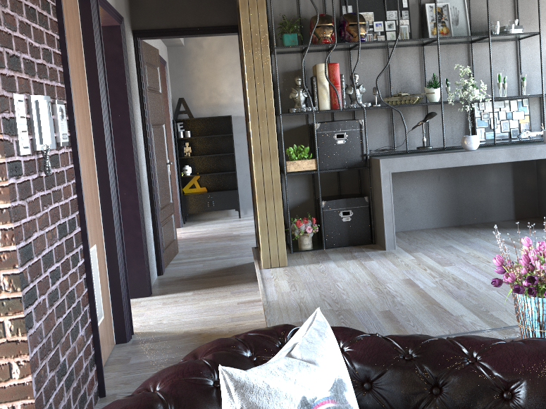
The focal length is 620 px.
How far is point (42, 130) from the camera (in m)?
2.915
